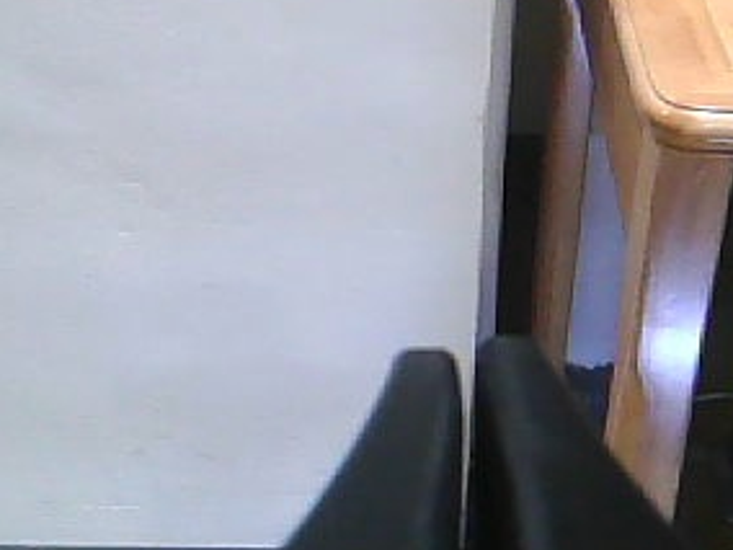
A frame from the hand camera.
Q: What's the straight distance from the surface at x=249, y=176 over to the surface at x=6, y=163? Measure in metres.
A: 0.173 metres
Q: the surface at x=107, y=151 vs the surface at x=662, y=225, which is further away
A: the surface at x=107, y=151
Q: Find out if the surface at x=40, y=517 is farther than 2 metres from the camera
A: no
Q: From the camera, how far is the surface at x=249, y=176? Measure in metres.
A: 0.931 metres
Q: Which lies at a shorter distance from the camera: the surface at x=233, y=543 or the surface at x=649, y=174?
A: the surface at x=649, y=174
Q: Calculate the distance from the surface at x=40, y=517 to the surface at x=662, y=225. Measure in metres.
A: 0.610 metres
